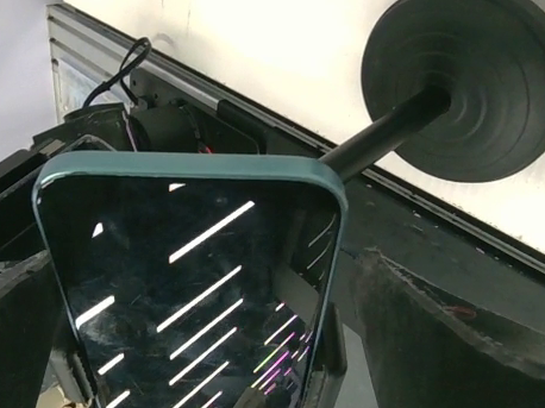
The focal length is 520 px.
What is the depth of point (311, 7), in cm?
35.1
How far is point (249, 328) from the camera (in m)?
0.141
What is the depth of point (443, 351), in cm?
9.1
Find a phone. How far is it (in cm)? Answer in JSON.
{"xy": [171, 226], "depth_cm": 11.9}
